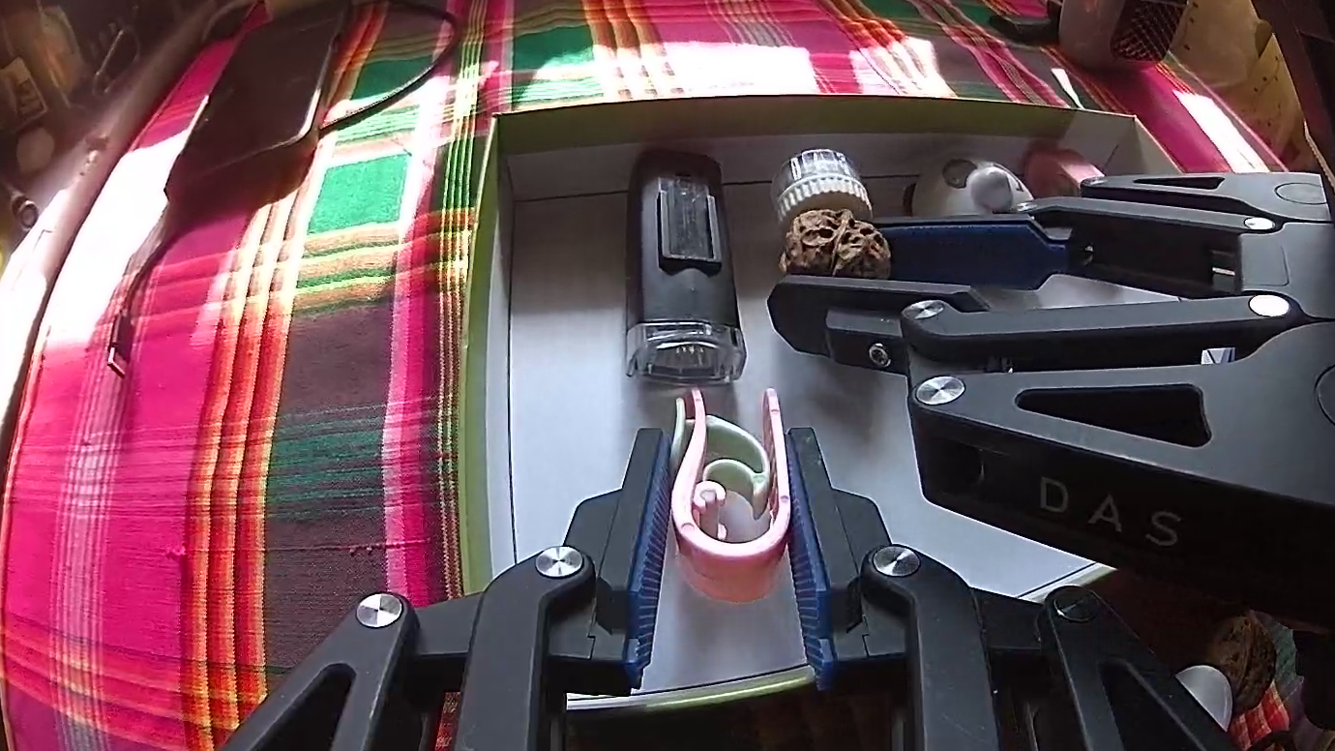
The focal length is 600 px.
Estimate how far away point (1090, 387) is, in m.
0.065
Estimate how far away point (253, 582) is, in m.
0.100
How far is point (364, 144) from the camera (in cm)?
19.5
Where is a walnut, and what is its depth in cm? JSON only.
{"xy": [827, 243], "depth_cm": 14.6}
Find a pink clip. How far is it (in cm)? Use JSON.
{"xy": [725, 570], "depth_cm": 10.4}
